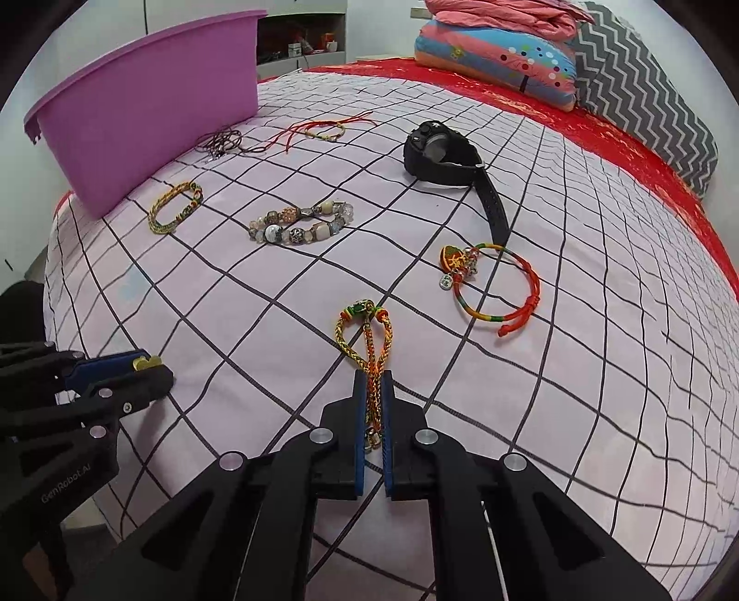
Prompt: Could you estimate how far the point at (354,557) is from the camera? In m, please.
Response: About 0.085 metres.

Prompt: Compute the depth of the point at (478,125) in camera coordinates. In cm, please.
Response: About 34.3 centimetres.

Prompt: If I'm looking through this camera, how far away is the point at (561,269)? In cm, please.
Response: About 17.7 centimetres.

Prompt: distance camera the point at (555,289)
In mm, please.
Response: About 166 millimetres.

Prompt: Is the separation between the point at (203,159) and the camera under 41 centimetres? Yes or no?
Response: Yes.

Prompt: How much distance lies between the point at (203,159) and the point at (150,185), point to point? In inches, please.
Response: About 2.8 inches.

